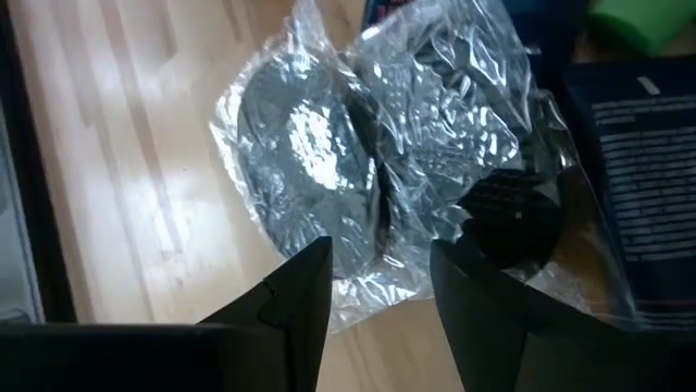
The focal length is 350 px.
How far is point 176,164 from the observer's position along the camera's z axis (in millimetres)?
213

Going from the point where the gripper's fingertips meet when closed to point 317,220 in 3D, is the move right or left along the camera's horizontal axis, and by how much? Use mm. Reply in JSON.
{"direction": "left", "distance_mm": 23}

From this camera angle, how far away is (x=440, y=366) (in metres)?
0.137

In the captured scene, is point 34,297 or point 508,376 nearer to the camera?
point 508,376

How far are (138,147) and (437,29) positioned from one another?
0.695 ft

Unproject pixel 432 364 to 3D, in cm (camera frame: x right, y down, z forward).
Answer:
(3.2, 6.5, 13.9)

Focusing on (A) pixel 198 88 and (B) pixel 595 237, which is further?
(A) pixel 198 88

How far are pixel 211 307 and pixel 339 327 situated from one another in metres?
0.087

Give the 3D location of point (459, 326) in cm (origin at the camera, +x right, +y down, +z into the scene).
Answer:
(2.6, 3.0, 8.4)

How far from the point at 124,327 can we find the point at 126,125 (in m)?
0.247

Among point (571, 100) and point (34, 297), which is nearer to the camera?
point (571, 100)

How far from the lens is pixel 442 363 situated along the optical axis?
5.38 inches

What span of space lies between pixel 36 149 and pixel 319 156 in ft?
0.993

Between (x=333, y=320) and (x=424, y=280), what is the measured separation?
0.052m

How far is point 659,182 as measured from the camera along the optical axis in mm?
85

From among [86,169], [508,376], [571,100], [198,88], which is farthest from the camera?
[86,169]

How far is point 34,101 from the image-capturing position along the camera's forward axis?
0.301 metres

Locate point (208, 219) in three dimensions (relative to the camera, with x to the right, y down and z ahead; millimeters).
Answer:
(-81, 11, 200)

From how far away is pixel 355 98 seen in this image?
12.0 cm

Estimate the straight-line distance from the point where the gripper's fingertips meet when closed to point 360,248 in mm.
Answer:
23

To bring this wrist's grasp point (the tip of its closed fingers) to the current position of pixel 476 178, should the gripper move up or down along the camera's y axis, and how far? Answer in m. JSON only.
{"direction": "up", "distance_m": 0.025}

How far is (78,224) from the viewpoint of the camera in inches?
10.69

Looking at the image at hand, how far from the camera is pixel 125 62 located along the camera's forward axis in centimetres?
23.7

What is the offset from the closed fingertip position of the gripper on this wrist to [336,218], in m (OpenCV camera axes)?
(-0.015, -0.012, 0.025)

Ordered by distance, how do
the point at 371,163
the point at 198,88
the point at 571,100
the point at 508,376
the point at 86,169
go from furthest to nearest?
the point at 86,169 > the point at 198,88 > the point at 371,163 > the point at 571,100 > the point at 508,376

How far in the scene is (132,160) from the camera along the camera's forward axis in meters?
0.236
